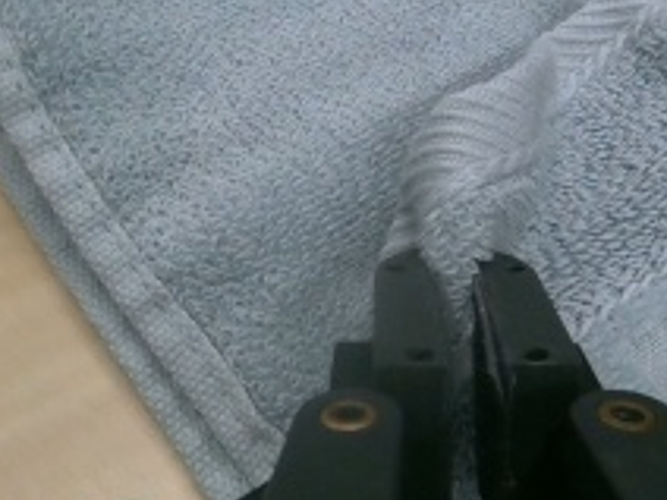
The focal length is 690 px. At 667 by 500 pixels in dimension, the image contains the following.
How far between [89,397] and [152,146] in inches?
1.61

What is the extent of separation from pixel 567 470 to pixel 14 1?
120mm

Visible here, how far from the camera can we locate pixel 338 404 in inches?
2.88

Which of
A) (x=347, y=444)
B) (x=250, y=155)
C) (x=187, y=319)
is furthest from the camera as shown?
(x=250, y=155)

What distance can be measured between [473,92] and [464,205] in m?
0.035

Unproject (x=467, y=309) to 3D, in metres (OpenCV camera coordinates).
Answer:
(0.020, 0.009, 0.100)

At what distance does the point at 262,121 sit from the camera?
12.4 centimetres

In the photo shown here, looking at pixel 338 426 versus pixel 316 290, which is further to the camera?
pixel 316 290

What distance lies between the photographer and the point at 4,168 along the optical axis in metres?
0.104

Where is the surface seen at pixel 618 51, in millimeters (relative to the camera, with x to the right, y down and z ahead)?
(70, -49, 164)

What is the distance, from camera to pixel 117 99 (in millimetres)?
119

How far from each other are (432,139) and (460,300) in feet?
0.118

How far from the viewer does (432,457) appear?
78 mm

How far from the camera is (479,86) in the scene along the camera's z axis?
13.8 centimetres

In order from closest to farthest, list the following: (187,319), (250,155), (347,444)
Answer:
1. (347,444)
2. (187,319)
3. (250,155)

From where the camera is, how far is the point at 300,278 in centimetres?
10.1

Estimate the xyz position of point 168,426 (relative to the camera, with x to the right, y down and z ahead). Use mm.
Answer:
(-21, 22, 88)

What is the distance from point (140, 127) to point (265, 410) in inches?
2.11

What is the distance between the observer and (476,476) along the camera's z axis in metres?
0.088

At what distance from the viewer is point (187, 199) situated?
10.6 centimetres

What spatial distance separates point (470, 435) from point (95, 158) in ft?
0.229

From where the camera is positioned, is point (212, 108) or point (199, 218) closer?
point (199, 218)
